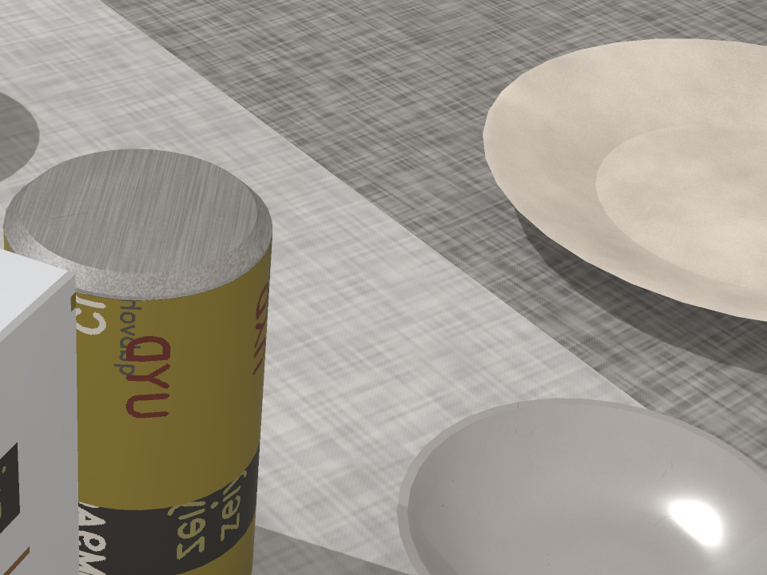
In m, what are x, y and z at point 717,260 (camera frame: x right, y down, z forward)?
(0.124, -0.010, 0.669)

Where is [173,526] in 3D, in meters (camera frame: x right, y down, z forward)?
(-0.054, 0.061, 0.461)

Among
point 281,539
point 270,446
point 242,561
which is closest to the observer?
point 242,561

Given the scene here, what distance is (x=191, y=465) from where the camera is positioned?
45.2cm

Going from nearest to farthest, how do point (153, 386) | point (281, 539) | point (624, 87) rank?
1. point (153, 386)
2. point (281, 539)
3. point (624, 87)

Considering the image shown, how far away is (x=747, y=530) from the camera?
0.527 m

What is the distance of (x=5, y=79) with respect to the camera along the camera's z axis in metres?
0.746

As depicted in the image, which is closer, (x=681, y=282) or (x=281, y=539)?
(x=281, y=539)

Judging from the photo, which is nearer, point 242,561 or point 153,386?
point 153,386

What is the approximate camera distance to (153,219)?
1.441 ft

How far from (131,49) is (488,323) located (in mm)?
239

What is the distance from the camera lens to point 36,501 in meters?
0.280

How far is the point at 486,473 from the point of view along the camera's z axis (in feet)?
1.775

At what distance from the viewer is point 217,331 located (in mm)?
434

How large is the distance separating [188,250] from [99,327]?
0.028 metres

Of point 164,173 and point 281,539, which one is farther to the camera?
point 281,539

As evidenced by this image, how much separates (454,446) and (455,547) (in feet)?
0.107

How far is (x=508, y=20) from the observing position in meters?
0.836

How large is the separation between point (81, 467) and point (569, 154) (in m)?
0.322

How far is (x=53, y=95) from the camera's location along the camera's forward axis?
0.738 m

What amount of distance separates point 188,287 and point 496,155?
285mm

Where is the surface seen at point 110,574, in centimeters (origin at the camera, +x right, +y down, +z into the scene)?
(-7.1, 7.5, 46.7)

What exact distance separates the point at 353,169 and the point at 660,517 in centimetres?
22.5
